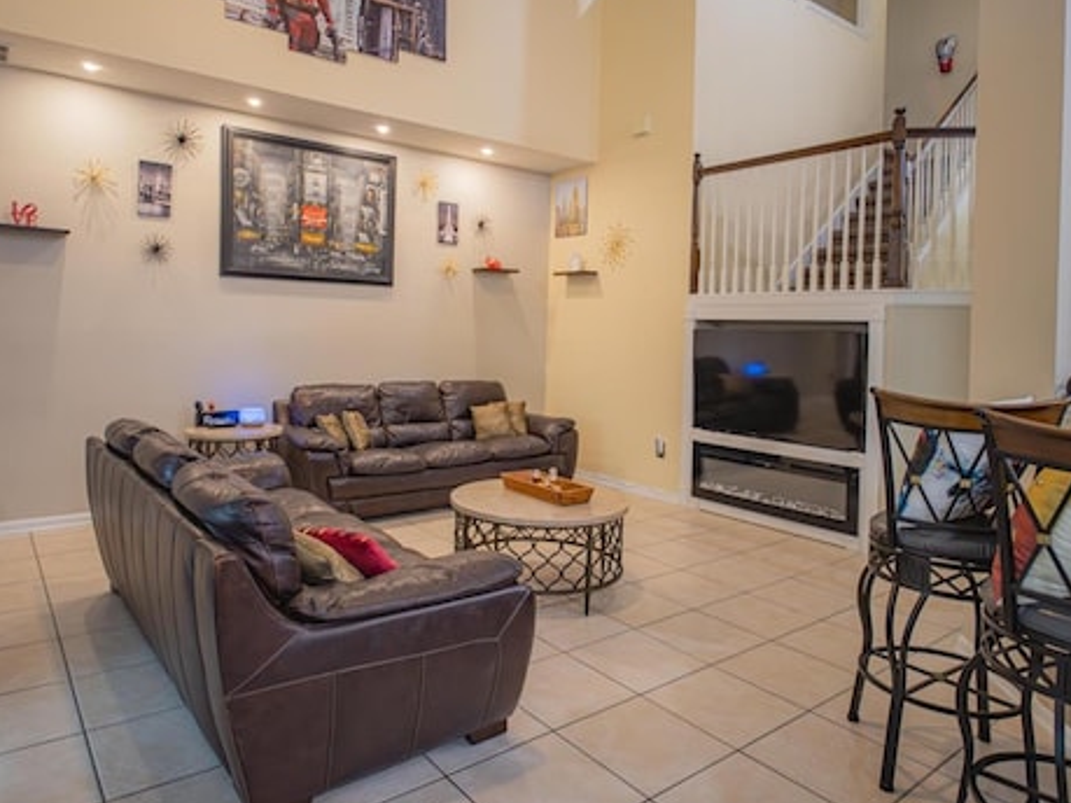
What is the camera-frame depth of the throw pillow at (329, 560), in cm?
229.9
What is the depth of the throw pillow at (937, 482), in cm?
230.5
